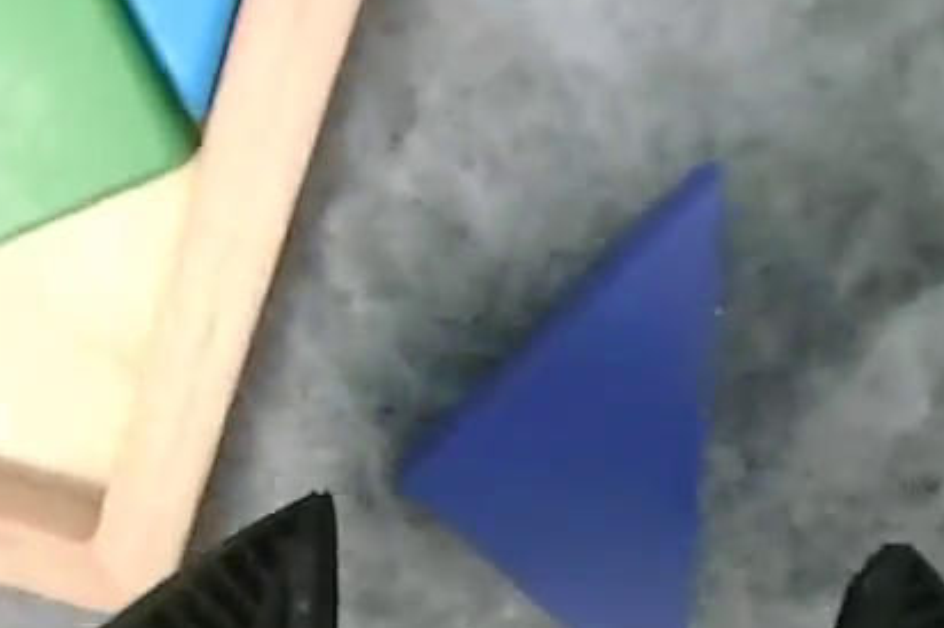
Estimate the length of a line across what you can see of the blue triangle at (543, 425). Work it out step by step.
True span: about 2.9 cm
Edge pixels: (445, 417), (703, 440)
Span in the image = sqrt((703 - 445)^2 + (440 - 417)^2) = 259 px
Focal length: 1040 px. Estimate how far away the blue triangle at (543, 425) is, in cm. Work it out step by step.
Distance from the camera = focal length * true span / span in the image = 1040 * 2.9 / 259 = 11.6 cm
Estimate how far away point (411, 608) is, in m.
0.135
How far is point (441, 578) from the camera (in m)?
0.133
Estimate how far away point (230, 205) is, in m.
0.104
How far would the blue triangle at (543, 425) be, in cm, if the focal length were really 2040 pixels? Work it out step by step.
Distance from the camera = focal length * true span / span in the image = 2040 * 2.9 / 259 = 22.8 cm
